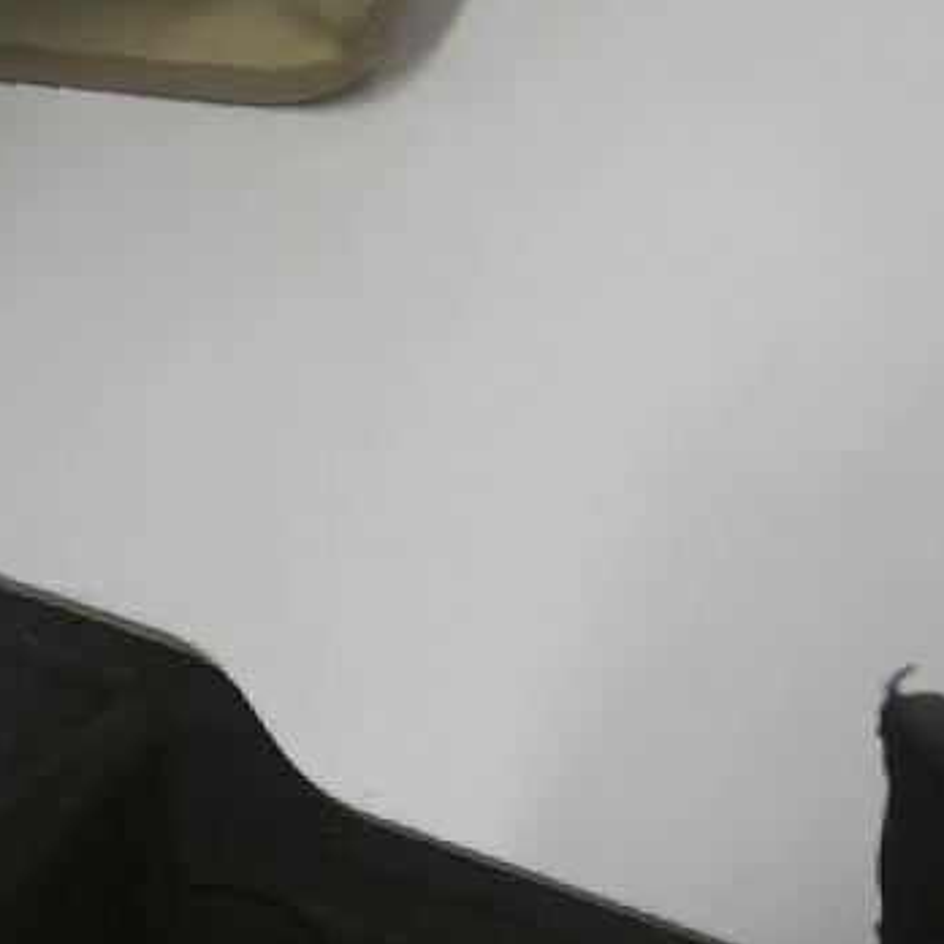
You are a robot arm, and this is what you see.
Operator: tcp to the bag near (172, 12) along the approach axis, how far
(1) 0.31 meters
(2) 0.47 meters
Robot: (1)
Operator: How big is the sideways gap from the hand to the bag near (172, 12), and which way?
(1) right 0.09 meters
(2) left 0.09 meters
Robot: (2)
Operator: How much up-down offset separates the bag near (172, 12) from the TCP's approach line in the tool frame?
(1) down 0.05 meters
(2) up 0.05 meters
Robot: (2)
